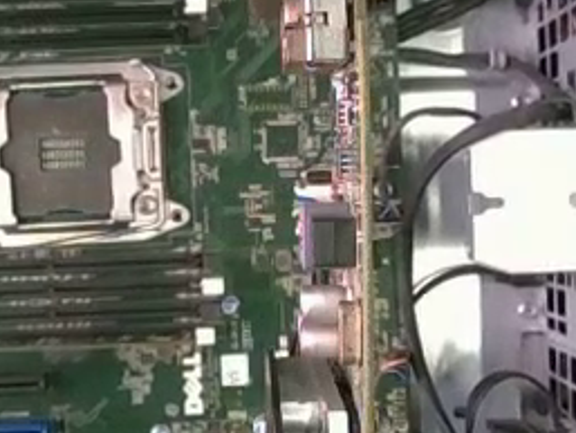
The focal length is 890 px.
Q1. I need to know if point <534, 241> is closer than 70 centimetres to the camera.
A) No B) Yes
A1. B) Yes

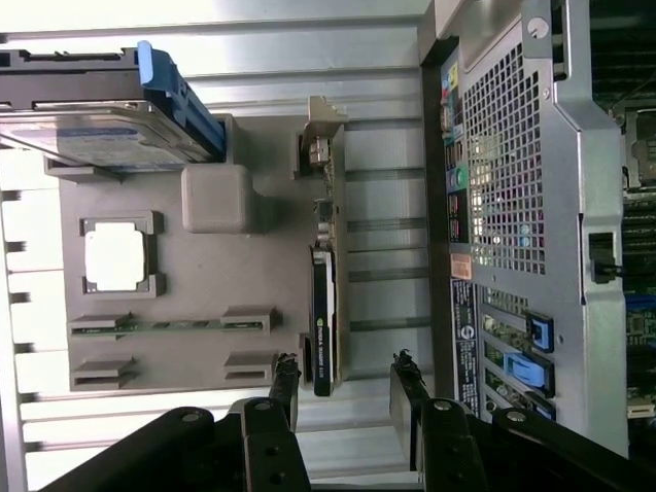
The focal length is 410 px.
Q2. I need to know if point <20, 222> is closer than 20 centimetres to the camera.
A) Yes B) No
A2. B) No

